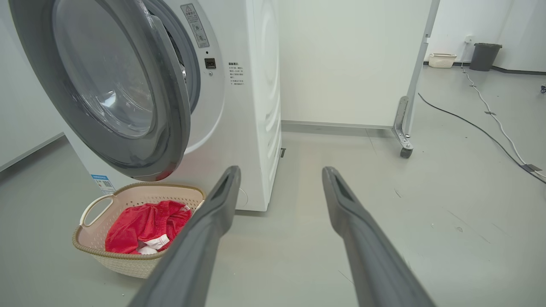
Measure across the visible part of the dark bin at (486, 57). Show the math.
Physical size ≈ 22.5 cm
Endpoints: (473, 54), (494, 59)
Apparent size = √((494 − 473)² + (59 − 54)²) = 22 px
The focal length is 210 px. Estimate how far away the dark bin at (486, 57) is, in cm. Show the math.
Depth = focal length × physical size ÷ apparent size = 210 × 22.5 ÷ 22 = 214.8 cm
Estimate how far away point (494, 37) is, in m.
2.286
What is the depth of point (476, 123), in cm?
117.5
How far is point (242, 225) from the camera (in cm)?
63.0
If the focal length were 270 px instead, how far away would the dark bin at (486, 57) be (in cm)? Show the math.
Depth = focal length × physical size ÷ apparent size = 270 × 22.5 ÷ 22 = 276.1 cm
